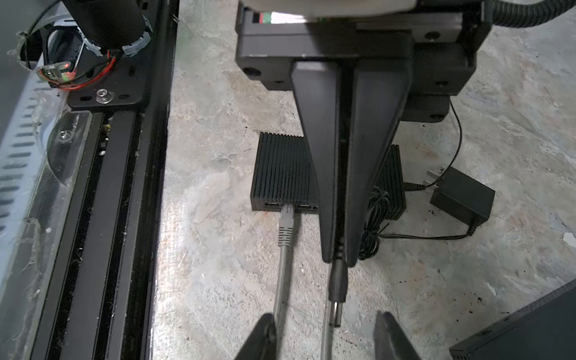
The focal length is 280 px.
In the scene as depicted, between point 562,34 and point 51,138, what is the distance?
71.9cm

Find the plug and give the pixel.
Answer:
(335, 297)

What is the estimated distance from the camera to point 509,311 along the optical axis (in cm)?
23.0

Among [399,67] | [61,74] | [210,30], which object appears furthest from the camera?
[210,30]

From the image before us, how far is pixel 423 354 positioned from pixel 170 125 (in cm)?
31.2

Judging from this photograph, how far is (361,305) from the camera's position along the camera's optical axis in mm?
235

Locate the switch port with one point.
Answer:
[312, 207]

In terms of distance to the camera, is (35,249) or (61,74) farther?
(61,74)

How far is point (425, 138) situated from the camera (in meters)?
0.31

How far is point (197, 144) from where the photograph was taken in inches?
12.00

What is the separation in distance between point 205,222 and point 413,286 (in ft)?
0.63

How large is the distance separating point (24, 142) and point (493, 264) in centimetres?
45.7

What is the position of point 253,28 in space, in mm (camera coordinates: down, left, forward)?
(-56, 13, 112)

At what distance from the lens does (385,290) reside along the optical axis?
239mm

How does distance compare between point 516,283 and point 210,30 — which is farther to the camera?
point 210,30

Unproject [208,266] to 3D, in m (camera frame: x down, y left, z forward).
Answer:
(0.068, 0.064, 0.251)

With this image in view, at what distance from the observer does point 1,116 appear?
0.31 meters

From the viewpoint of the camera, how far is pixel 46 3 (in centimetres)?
38.9

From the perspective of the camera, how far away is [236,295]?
0.24m

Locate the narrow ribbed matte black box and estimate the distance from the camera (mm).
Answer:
(281,172), 258 mm
